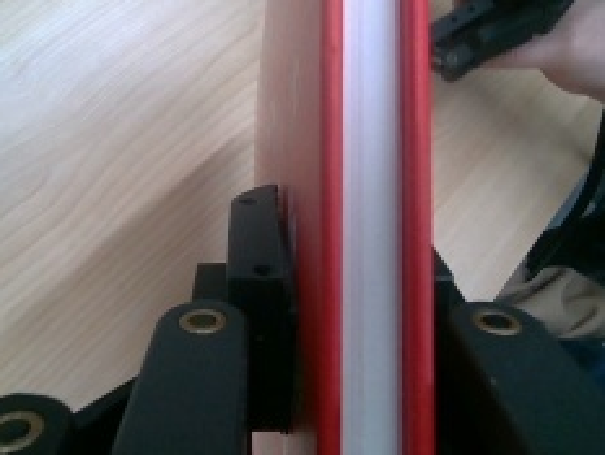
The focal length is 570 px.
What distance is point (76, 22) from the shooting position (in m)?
0.289

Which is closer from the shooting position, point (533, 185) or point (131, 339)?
point (131, 339)

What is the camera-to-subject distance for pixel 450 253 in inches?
16.12

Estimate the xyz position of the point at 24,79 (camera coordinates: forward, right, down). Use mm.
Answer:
(273, -140, -75)

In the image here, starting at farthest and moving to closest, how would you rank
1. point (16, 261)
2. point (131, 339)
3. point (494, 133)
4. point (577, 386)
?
1. point (494, 133)
2. point (131, 339)
3. point (16, 261)
4. point (577, 386)

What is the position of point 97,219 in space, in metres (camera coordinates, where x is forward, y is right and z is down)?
(0.285, -0.107, -0.004)

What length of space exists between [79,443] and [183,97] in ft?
0.906

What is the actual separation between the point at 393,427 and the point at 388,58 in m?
0.044

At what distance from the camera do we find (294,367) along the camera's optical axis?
85mm

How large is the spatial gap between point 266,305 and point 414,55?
40 millimetres

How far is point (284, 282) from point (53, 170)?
0.231 metres

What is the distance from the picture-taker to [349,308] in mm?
67

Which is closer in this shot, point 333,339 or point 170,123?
point 333,339

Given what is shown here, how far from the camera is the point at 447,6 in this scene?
0.431 meters

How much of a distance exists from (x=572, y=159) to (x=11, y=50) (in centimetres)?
43.3

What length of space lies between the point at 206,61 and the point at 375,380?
0.291 m

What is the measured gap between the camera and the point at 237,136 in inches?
13.10

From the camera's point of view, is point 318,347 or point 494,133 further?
point 494,133

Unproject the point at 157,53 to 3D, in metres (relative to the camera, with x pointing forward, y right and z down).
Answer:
(0.311, -0.082, -0.098)

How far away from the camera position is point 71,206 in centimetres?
27.9

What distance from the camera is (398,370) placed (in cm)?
6.8

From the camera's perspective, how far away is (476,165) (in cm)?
43.2

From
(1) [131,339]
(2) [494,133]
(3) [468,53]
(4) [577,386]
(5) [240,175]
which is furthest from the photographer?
(2) [494,133]
